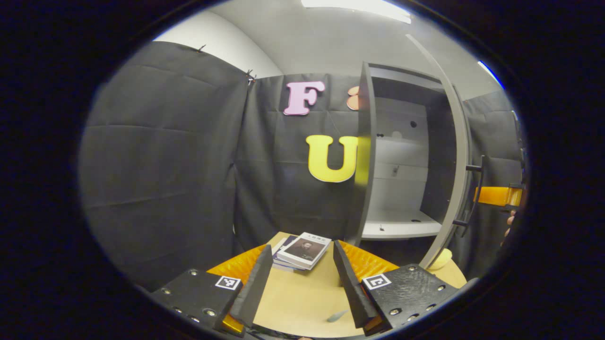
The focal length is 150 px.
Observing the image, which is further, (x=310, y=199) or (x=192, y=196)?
(x=310, y=199)

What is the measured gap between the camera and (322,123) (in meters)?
0.857

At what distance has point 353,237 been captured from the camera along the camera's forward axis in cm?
42.3

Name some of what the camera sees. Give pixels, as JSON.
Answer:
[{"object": "dark cabinet", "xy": [366, 156]}, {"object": "wooden table", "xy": [293, 298]}]

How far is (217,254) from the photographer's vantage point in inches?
28.15

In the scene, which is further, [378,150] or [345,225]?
[345,225]

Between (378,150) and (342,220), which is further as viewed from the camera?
(342,220)

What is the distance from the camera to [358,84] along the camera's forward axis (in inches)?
32.22

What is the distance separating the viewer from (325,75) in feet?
2.815

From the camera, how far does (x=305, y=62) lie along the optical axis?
169.5 centimetres

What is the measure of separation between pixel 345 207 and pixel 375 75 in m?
0.748

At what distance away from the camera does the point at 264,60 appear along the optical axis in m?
1.513

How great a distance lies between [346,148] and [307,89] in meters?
0.535

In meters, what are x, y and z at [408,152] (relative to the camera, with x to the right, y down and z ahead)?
(0.488, -0.102, 0.556)

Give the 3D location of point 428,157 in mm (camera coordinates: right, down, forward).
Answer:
(589, -82, 508)

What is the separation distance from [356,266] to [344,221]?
80.6 centimetres

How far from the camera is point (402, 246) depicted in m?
0.513

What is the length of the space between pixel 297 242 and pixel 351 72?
248.6 centimetres
